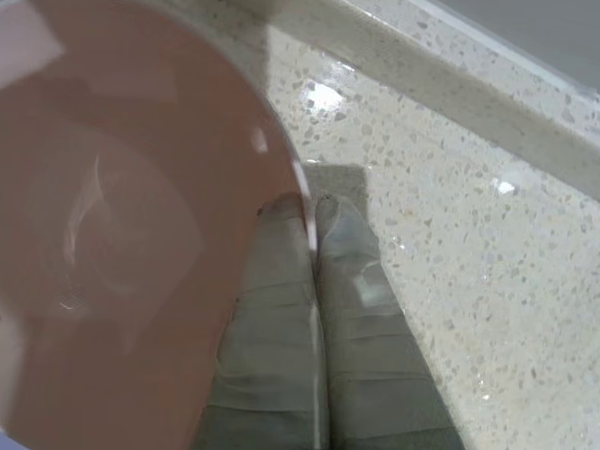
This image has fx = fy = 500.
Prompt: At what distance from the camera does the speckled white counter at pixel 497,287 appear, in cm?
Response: ~24.4 centimetres.

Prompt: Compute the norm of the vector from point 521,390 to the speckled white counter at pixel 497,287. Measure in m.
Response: ~0.051 metres.

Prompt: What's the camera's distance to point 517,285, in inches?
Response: ~9.6 inches.

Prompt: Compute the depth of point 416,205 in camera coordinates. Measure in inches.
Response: ~9.4 inches.

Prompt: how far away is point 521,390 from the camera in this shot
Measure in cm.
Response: ~24.3 centimetres.

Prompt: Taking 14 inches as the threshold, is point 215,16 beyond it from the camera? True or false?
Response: False.

